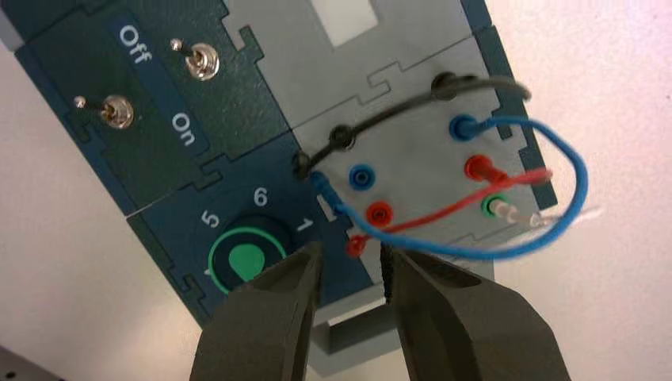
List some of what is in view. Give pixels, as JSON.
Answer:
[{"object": "red wire", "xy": [444, 211]}]

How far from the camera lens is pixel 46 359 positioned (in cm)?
33.2

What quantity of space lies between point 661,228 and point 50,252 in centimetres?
51.6

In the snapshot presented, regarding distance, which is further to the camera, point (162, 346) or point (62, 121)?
point (162, 346)

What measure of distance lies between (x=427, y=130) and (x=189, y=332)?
282mm

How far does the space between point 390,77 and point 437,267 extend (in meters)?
0.101

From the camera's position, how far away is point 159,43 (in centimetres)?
16.6

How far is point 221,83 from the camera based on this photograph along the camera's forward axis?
0.170 metres

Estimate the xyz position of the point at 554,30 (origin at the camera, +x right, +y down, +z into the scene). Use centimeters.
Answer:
(15.6, -11.3, 23.3)

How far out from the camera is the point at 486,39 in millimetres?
158

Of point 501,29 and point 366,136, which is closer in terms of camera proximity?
point 366,136

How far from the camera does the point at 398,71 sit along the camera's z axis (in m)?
0.164

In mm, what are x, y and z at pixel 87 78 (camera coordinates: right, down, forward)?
(-125, -58, 172)

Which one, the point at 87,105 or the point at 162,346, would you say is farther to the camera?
the point at 162,346

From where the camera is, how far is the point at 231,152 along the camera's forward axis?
0.179 m

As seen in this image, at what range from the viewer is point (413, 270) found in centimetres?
10.0

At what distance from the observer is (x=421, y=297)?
95 millimetres

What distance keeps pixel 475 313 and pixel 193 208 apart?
0.517 feet
